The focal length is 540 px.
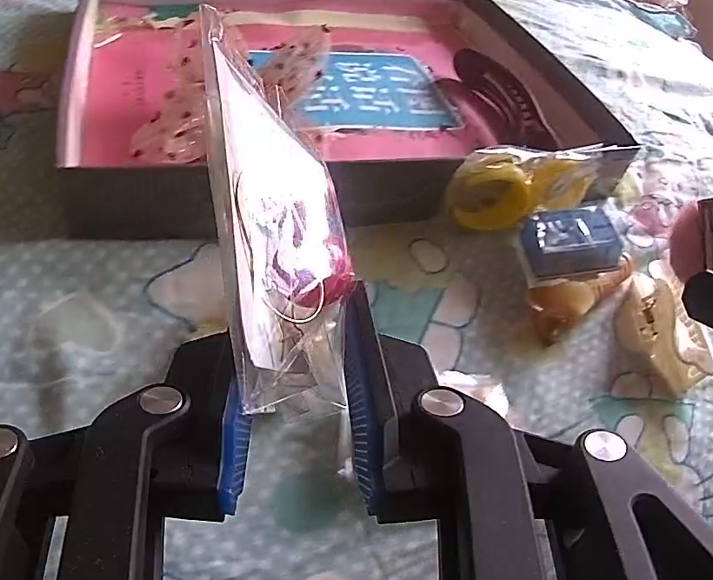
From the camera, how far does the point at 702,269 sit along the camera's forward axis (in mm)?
174

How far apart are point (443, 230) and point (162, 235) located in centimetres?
12.6

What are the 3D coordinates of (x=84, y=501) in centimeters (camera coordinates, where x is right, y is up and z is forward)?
(-3.2, -2.8, 5.6)

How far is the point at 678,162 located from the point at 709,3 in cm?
168.8

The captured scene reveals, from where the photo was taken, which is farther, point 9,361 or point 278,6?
point 278,6

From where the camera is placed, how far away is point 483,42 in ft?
1.261

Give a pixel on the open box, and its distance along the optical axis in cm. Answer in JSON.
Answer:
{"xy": [161, 209], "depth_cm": 19.0}

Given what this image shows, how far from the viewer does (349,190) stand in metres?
0.214

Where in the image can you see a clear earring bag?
[283, 209]

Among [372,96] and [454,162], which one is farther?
[372,96]

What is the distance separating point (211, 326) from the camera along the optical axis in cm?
18.3

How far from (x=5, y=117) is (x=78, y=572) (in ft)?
0.823

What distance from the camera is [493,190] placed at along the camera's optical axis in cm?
22.9

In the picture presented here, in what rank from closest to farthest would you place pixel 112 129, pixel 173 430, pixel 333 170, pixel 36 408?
1. pixel 173 430
2. pixel 36 408
3. pixel 333 170
4. pixel 112 129

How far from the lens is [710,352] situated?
21.9 centimetres

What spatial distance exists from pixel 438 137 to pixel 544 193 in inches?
3.20

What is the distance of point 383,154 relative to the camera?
272mm

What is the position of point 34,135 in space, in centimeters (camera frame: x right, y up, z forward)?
(-15.4, 6.8, 21.6)

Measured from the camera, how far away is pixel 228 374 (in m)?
0.086
